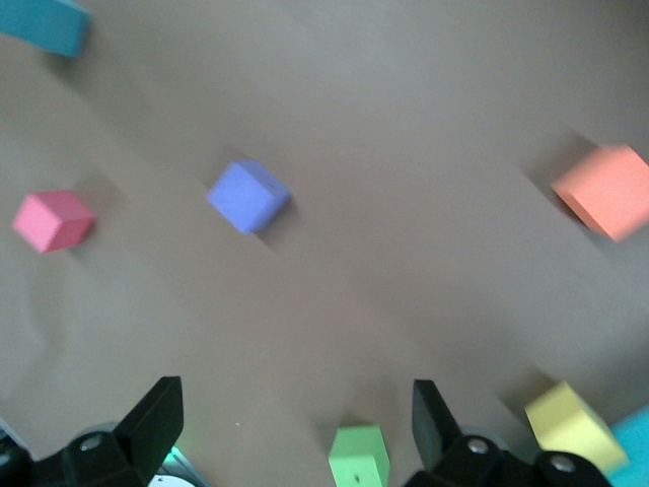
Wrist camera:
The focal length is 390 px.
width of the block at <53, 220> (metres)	0.091
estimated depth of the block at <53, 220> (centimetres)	52.2
